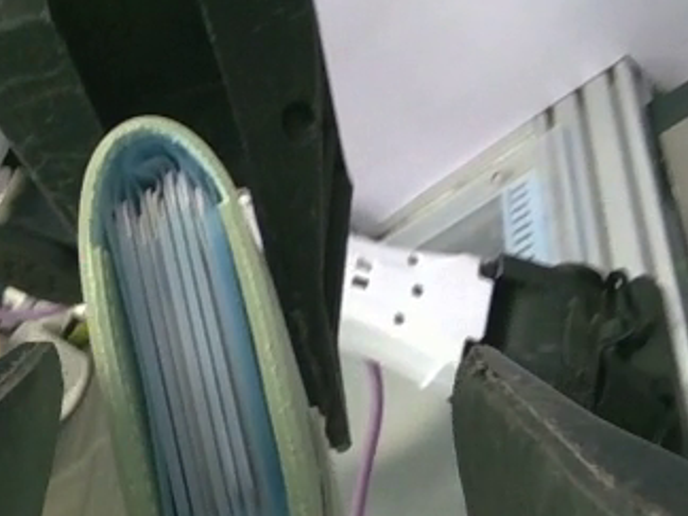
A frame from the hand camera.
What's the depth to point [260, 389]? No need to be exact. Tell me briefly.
The camera depth at point [260, 389] is 14 centimetres.
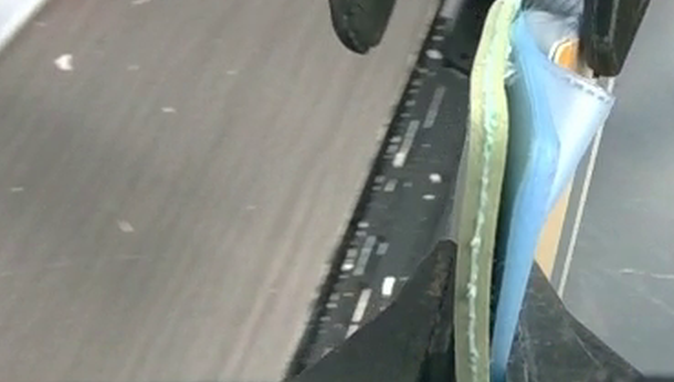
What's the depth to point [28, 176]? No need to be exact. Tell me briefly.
The camera depth at point [28, 176] is 47 centimetres.
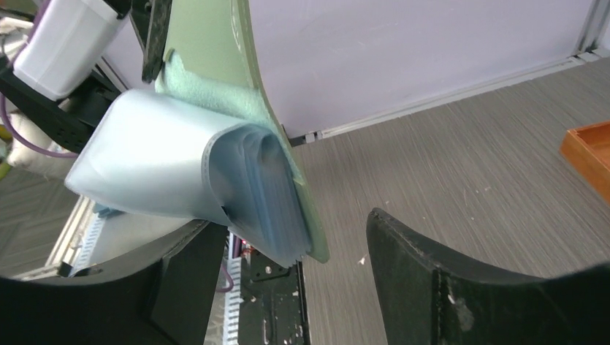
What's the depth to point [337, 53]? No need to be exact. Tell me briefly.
The camera depth at point [337, 53] is 69 centimetres.
